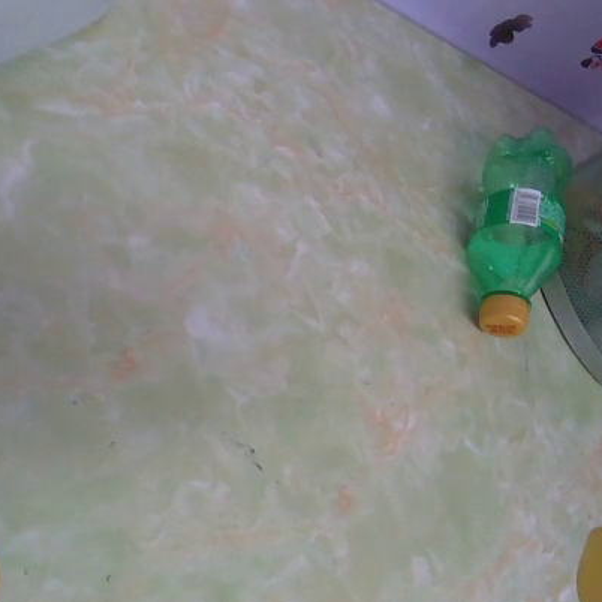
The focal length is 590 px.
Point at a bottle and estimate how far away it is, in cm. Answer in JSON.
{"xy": [512, 253], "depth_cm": 37.8}
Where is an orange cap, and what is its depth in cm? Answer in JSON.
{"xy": [503, 313], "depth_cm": 36.6}
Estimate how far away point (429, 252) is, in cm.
39.5
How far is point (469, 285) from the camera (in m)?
0.41
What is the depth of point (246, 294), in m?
0.29
